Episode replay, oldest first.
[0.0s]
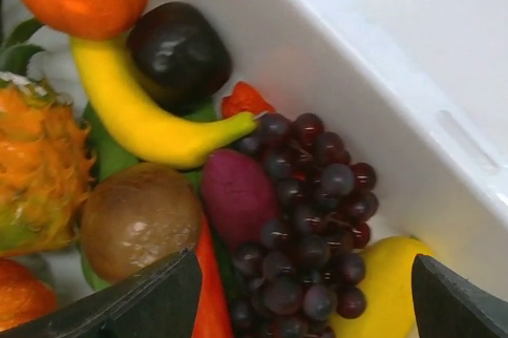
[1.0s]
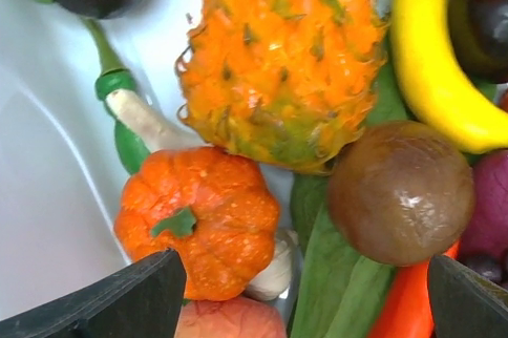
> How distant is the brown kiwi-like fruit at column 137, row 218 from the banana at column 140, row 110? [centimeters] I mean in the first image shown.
Straight-line distance, the banana at column 140, row 110 to the brown kiwi-like fruit at column 137, row 218: 7.5 cm.
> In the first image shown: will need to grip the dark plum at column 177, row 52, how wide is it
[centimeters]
The physical width of the dark plum at column 177, row 52 comes out to 5.6 cm.
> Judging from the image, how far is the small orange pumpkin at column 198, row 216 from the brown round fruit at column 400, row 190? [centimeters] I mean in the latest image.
From the small orange pumpkin at column 198, row 216 to the brown round fruit at column 400, row 190 it is 9.6 cm.
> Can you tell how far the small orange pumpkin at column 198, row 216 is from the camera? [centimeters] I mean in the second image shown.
The small orange pumpkin at column 198, row 216 has a depth from the camera of 21.1 cm.
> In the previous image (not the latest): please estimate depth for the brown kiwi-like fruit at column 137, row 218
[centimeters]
The image puts the brown kiwi-like fruit at column 137, row 218 at a depth of 24.3 cm.
